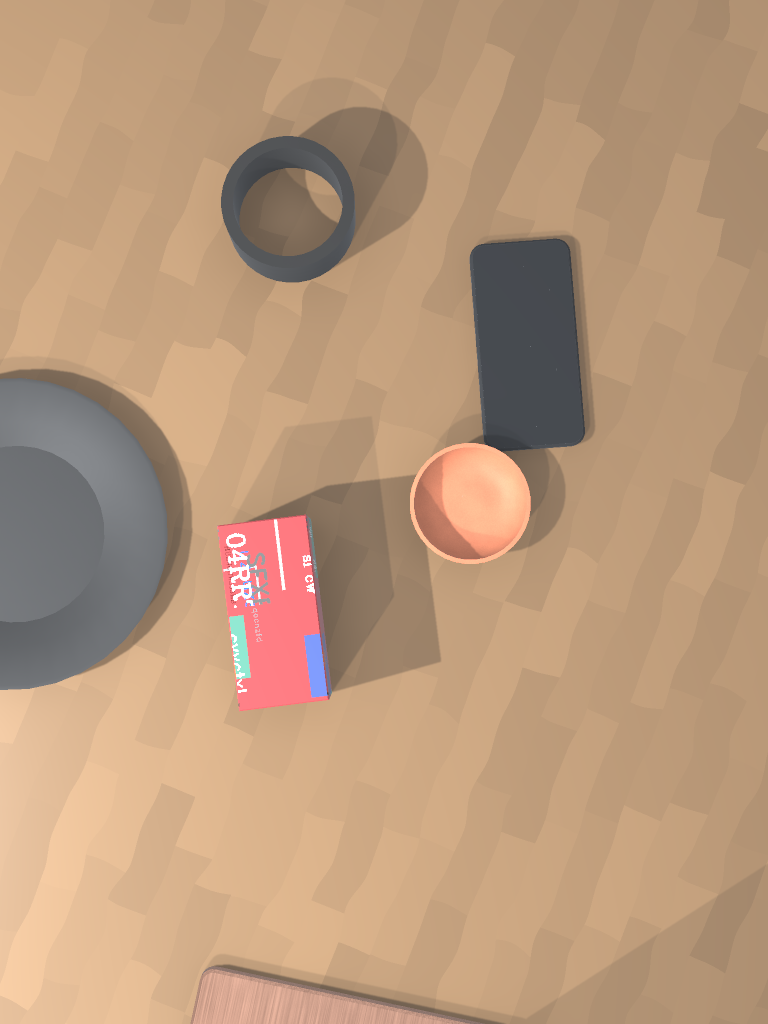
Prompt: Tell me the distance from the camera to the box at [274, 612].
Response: 966 mm

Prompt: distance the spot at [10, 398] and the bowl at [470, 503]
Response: 336 mm

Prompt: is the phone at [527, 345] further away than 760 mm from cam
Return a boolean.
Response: true

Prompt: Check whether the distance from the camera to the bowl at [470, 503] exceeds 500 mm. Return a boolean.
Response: true

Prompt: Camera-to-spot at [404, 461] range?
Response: 1043 mm

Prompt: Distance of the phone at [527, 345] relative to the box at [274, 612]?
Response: 267 mm

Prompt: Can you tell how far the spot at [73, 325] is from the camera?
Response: 1047 mm

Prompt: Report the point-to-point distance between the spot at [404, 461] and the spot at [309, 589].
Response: 133 mm

